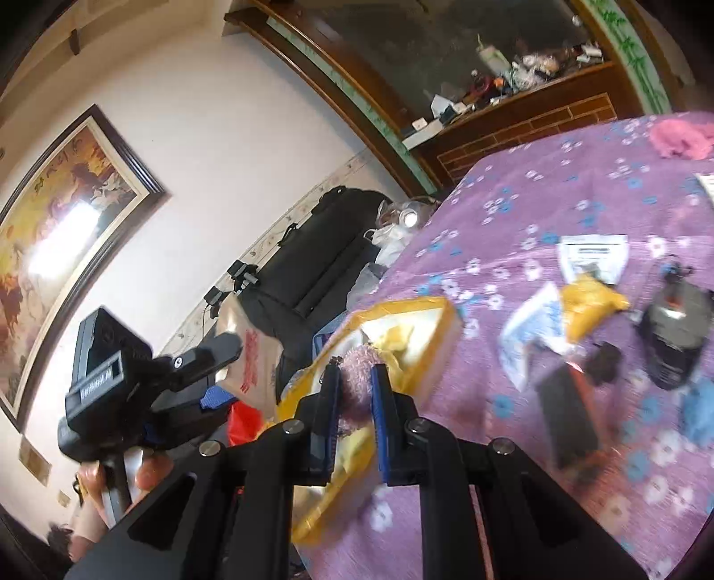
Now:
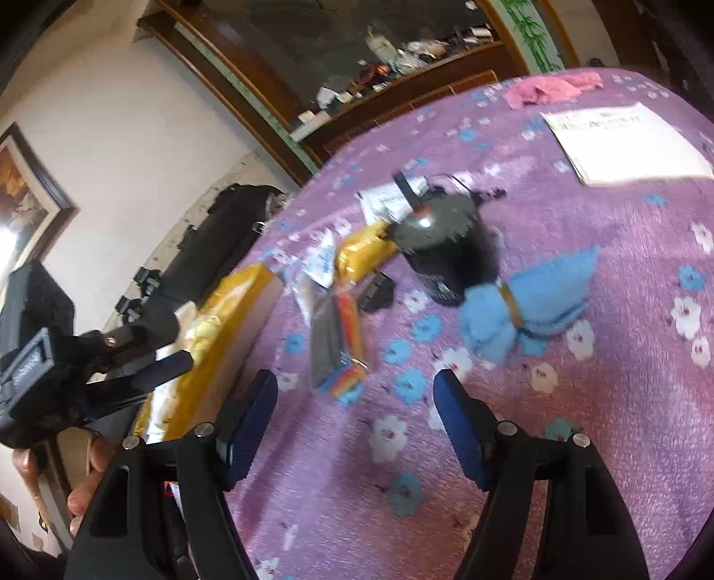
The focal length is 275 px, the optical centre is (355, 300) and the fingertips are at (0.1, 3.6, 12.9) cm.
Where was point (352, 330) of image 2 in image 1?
[589, 409]
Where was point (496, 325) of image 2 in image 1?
[711, 419]
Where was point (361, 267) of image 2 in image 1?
[580, 331]
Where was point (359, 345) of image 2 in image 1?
[599, 427]
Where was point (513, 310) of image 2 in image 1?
out of view
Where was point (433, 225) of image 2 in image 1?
[685, 318]
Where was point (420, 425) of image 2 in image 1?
[642, 504]
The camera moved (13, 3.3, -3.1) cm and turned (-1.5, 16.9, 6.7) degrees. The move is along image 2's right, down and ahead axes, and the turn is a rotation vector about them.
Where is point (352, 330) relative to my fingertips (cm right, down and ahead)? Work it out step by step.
Same point in image 1: (589, 409)
Lens distortion: too large to triangulate
Estimated depth ≈ 19.6 cm
Right of the camera = (x - centre x) · depth / focal length = (352 - 355) · 19.6 / 275 = -0.2 cm
Down from the camera = (y - centre y) · depth / focal length = (330 - 300) · 19.6 / 275 = 2.1 cm
Offset = (right, down, depth) - fingertips = (-0.2, 2.1, 19.6) - (0.1, 3.6, 12.9) = (-0.3, -1.5, 6.7) cm
Between the fingers? no
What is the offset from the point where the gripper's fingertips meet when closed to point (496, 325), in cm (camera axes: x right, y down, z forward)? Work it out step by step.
Same point in image 1: (711, 419)
Lens distortion: too large to triangulate
Estimated depth ≈ 12.6 cm
Right of the camera ≈ 7.1 cm
Down from the camera ≈ 1.2 cm
Offset = (right, down, depth) - fingertips = (7.1, 1.2, 12.6) - (0.1, 3.6, 12.9) = (7.0, -2.4, -0.3) cm
Between the fingers? no
